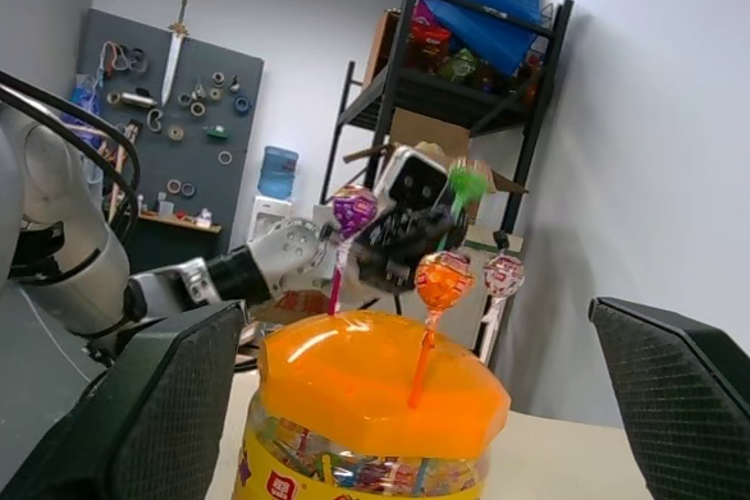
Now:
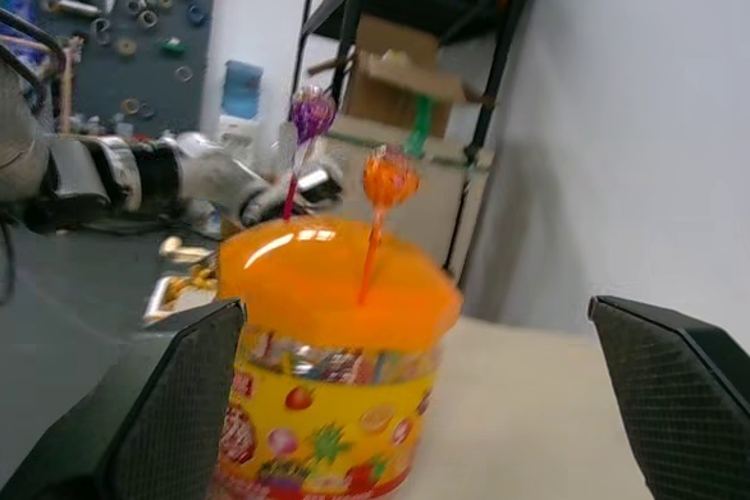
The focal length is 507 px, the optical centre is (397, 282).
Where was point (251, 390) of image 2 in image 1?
[291, 499]
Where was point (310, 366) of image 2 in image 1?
[353, 473]
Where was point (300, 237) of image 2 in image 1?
[346, 333]
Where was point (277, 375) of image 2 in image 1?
[318, 482]
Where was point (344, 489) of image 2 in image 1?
out of view
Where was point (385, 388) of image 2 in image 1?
[432, 499]
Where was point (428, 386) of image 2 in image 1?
[475, 497]
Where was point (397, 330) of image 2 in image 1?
[447, 436]
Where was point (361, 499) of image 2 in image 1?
out of view
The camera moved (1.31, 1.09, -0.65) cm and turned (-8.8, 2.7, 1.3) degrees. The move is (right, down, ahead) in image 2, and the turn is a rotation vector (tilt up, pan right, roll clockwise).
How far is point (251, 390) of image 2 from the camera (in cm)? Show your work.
Match in image 1: (291, 499)
Lens distortion: small
Corrected for the turn = (291, 499) rotated by (8.8, -2.7, -1.3) degrees = (276, 416)
Parallax in y = 416 − 390 = 26 px
Pixels from centre = 416 − 282 = 134 px
Depth = (focal length × move down − pixels from centre × move ahead) / parallax = (507 × 1.09 − 134 × (-0.65)) / 26 = (552.63 − (-87.1)) / 26 = 639.73 / 26 = 24.6 cm
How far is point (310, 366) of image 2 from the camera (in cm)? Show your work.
Match in image 1: (353, 473)
Lens distortion: small
Corrected for the turn = (353, 473) rotated by (8.8, -2.7, -1.3) degrees = (335, 390)
Parallax in x = 335 − 310 = 25 px
Pixels from centre = 335 − 397 = -62 px
Depth = (focal length × move right − pixels from centre × move ahead) / parallax = (507 × 1.31 − (-62) × (-0.65)) / 25 = (664.17 − 40.3) / 25 = 623.87 / 25 = 25.0 cm
